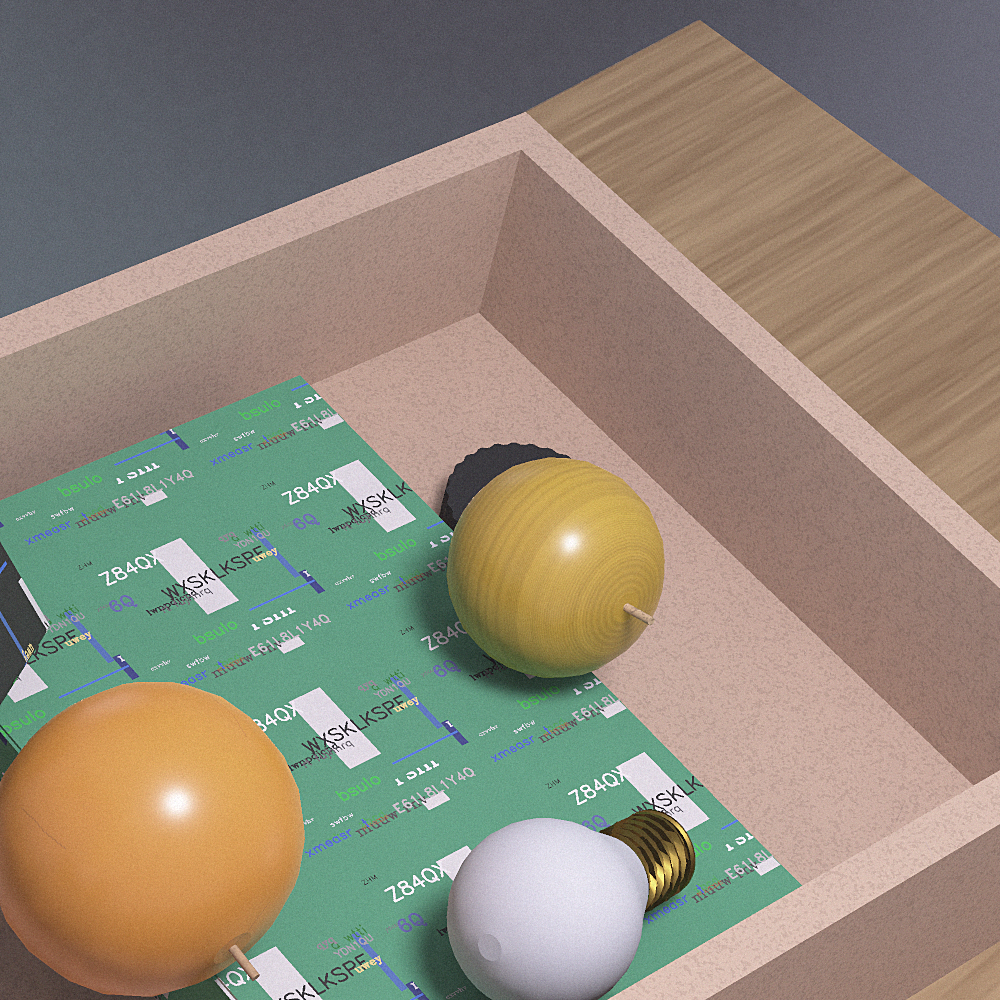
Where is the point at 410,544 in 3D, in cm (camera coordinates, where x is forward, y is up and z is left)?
(110.9, -1.3, 2.7)

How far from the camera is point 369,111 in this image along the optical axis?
2.284m

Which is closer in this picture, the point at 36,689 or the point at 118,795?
the point at 118,795

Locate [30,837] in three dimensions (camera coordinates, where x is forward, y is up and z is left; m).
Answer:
(0.929, -0.085, 0.118)

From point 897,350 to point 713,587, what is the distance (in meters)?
0.148

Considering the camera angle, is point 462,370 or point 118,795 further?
point 462,370

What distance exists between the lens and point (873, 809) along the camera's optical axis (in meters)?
1.114

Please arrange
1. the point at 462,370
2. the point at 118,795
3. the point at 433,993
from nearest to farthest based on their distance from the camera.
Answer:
the point at 118,795 → the point at 433,993 → the point at 462,370

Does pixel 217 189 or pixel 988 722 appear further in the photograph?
pixel 217 189

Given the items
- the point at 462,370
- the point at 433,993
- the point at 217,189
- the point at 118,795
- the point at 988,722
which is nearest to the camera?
the point at 118,795

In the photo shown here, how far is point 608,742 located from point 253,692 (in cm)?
10.4

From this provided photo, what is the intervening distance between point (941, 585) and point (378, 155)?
1.191 metres

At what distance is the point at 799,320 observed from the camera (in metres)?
1.272

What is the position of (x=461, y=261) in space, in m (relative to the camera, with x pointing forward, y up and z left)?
(1.209, 0.078, 0.013)

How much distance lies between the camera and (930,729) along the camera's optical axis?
113.5cm

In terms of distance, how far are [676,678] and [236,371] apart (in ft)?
0.556

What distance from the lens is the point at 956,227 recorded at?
1.325 m

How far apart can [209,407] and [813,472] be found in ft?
0.630

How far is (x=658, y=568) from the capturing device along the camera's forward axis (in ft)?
3.473

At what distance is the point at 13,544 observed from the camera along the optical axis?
42.40 inches

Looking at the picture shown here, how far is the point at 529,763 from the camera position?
1056 mm

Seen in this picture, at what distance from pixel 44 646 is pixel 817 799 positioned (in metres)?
0.239

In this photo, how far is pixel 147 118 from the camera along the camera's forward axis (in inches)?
88.09
